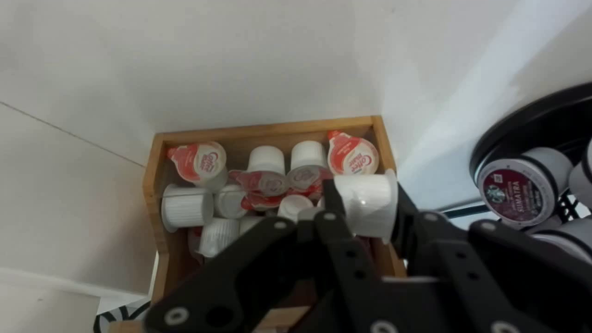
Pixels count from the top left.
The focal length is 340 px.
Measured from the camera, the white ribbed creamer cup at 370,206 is 15.4 centimeters away.
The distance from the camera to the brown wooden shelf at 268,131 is 24.8 centimeters.
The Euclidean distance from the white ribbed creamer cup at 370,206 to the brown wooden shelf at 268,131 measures 11.7 centimeters.
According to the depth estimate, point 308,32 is 19.1 centimeters from the camera.
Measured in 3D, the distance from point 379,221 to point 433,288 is 6.3 centimeters.
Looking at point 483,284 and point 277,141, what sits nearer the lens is point 483,284.
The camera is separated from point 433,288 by 9.3 centimeters.
